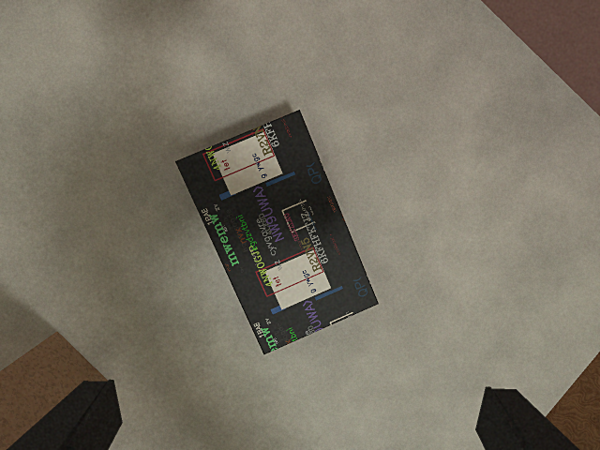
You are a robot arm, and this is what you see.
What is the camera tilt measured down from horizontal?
82°
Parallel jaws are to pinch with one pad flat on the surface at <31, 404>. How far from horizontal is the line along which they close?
0°
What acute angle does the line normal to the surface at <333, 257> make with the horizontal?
90°
